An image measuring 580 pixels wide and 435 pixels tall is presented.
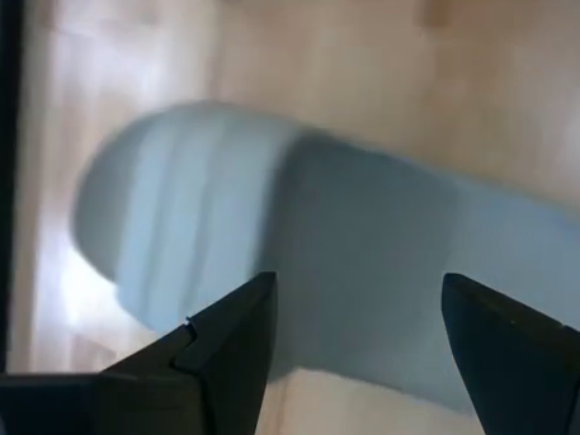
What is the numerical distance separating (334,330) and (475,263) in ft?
0.224

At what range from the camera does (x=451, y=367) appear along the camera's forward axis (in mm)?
166

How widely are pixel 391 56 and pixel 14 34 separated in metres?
0.225

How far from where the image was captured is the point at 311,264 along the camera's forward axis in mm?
183

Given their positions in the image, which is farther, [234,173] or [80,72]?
[80,72]

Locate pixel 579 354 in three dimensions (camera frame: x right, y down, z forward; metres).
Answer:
(0.045, 0.021, 0.060)

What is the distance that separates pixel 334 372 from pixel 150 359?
0.141 m

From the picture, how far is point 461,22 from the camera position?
0.153m

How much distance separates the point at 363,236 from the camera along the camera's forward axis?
6.95 inches

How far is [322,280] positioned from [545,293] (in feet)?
0.293

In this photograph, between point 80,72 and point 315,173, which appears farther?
point 80,72

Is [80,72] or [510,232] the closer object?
[510,232]

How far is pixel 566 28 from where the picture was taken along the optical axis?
0.138 m

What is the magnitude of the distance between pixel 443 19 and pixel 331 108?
0.056m

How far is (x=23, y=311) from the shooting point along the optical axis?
28.7 cm

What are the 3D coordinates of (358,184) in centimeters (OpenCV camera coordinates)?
(3.0, -1.4, 17.5)

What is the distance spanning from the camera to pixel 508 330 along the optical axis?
0.234 ft

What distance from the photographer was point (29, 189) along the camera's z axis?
0.272 meters

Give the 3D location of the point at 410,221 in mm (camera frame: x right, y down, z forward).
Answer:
(51, 2, 168)

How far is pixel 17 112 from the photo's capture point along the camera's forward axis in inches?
10.39

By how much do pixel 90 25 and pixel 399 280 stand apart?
0.710 ft
